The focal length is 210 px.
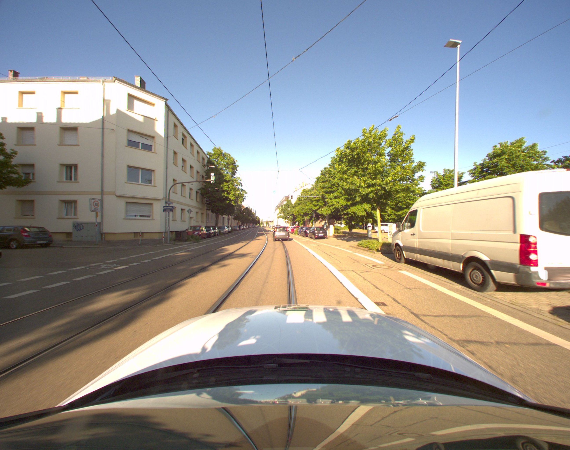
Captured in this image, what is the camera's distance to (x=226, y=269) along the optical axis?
736cm

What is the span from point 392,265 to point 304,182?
66.2m

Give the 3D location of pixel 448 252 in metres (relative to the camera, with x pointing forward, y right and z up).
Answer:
(5.89, 4.40, -0.78)

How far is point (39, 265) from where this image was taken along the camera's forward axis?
25.1 ft

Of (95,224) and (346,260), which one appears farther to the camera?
(95,224)

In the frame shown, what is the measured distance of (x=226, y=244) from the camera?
17378mm

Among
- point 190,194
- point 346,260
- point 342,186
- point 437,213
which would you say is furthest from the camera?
point 190,194

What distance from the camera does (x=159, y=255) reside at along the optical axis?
1031cm

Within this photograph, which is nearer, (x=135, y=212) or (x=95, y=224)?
(x=95, y=224)

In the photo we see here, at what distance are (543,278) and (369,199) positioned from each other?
1117cm

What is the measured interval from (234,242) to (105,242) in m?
9.90

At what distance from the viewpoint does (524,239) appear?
400cm

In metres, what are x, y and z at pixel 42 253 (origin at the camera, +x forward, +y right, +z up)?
(11.12, -12.88, -1.50)

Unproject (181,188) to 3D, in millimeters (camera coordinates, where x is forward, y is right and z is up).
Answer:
(27724, -13940, 4555)

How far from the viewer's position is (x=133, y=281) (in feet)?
19.1

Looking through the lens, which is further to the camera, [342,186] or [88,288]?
[342,186]

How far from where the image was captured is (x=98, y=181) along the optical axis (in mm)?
18459

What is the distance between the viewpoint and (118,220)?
18571 millimetres

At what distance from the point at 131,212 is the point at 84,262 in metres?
13.1

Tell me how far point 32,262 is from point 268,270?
944cm

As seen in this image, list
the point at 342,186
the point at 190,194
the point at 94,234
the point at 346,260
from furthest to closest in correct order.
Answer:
the point at 190,194 > the point at 94,234 > the point at 342,186 > the point at 346,260

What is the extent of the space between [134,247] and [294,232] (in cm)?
2869

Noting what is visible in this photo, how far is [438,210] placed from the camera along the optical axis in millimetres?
6403
